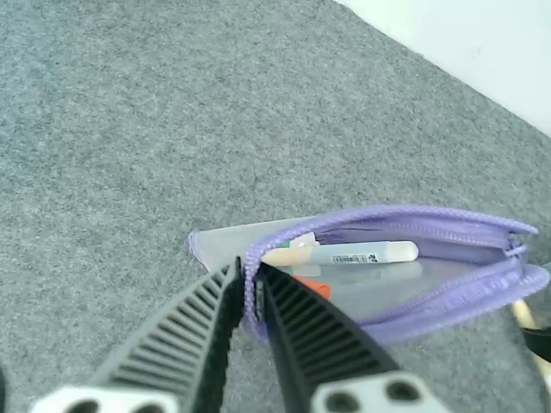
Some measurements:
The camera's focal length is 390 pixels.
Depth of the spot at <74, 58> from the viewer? 34.3 centimeters
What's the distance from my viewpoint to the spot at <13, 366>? 24.9 centimeters
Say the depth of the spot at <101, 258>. 28.7 centimeters
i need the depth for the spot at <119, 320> 27.5 centimeters
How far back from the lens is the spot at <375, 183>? 37.8 centimeters
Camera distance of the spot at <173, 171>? 32.8 centimeters
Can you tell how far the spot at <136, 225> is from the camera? 30.3 centimeters
